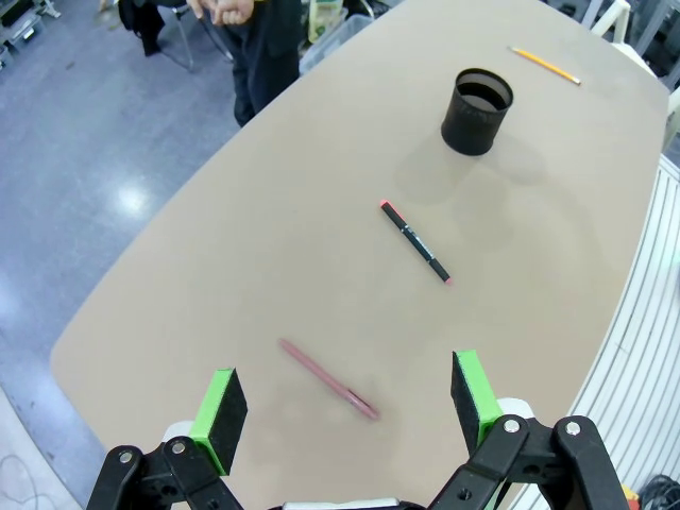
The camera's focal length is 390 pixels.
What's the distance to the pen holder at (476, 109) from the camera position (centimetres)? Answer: It's roughly 44.3 centimetres from the lens.
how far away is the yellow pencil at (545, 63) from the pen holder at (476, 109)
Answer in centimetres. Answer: The distance is about 33.0 centimetres.
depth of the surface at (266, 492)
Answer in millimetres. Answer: 389 millimetres, roughly.
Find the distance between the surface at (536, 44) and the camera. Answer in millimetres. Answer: Maybe 624 millimetres.
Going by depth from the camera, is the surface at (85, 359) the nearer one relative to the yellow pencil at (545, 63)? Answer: yes
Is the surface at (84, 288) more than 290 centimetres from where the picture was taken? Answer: no
